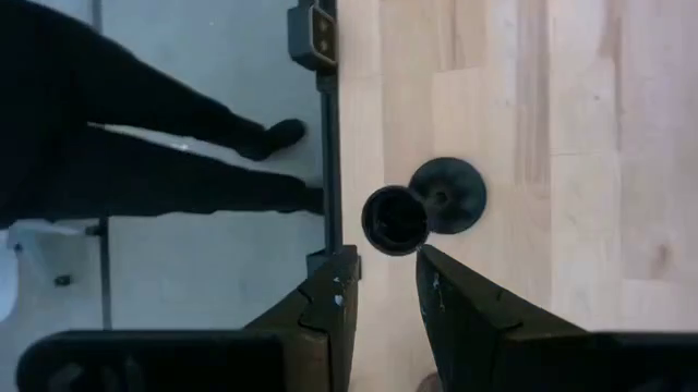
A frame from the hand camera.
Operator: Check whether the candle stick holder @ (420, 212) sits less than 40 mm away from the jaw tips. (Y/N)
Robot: N
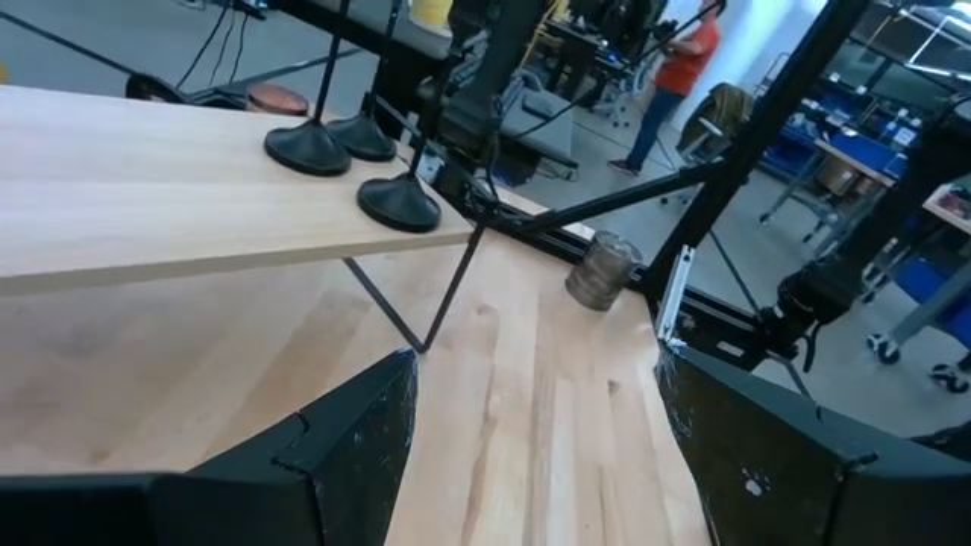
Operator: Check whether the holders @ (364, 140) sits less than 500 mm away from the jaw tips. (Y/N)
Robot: Y
